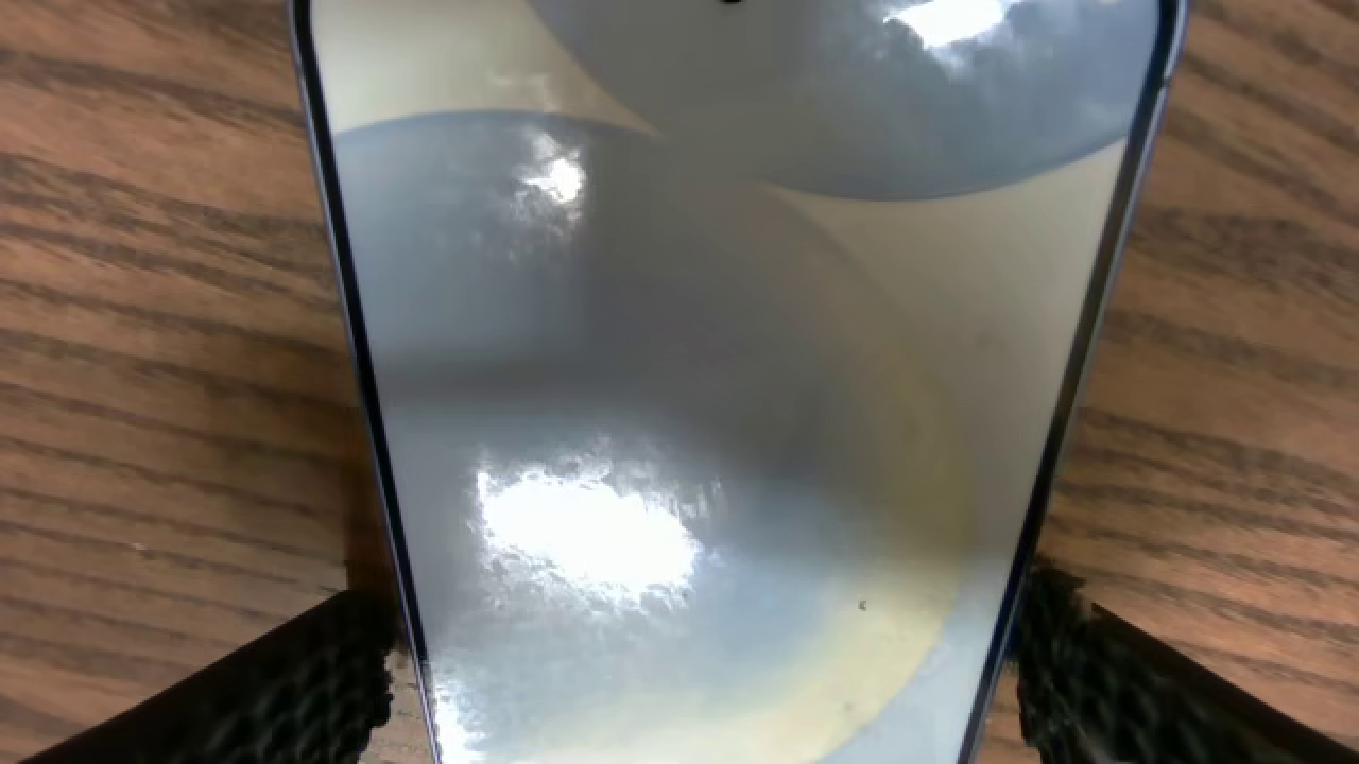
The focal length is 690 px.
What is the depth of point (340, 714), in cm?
8.3
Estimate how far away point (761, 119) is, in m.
0.066
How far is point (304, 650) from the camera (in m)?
0.072
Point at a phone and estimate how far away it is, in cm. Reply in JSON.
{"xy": [729, 223], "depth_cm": 7.0}
